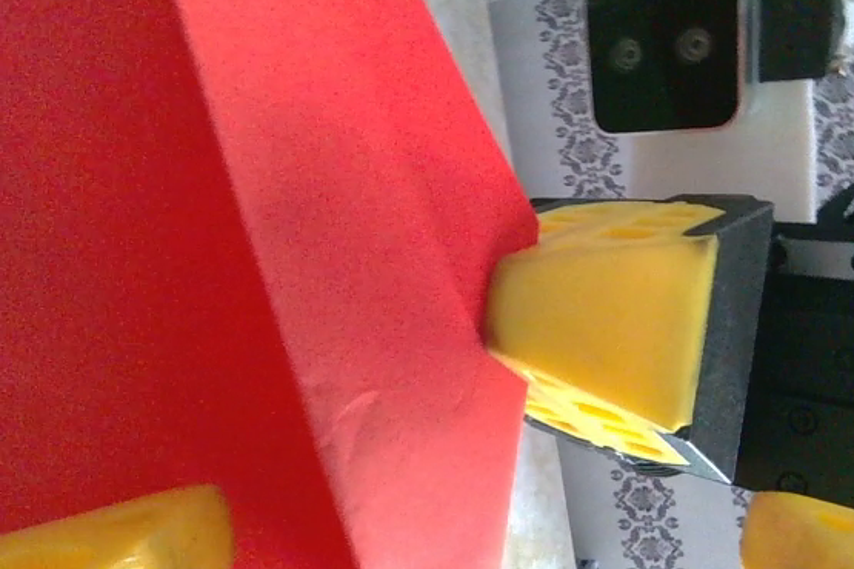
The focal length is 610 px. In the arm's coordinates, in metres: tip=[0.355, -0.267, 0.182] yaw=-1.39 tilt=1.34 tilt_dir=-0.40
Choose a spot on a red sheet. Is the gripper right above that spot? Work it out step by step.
Red sheet: pixel (170, 362)
Going straight down, the gripper lands at: (417, 523)
Offset right in the image: about -0.035 m
Offset up in the image: about 0.019 m
Image right, in the arm's axes = (cos(yaw), sin(yaw)) = (cos(-1.39), sin(-1.39)) = (0.180, -0.984)
Image up, in the arm's axes = (-sin(yaw), cos(yaw)) = (0.984, 0.180)
Move = offset right * image right + offset up * image up = -0.035 * (0.180, -0.984) + 0.019 * (0.984, 0.180) = (0.012, 0.038) m
Target = tip + move = (0.355, -0.267) + (0.012, 0.038) = (0.367, -0.229) m
Distance to move = sqrt(0.012^2 + 0.038^2) = 0.040 m
Lined up (within 0.02 m)? 0.040 >= 0.02, so no
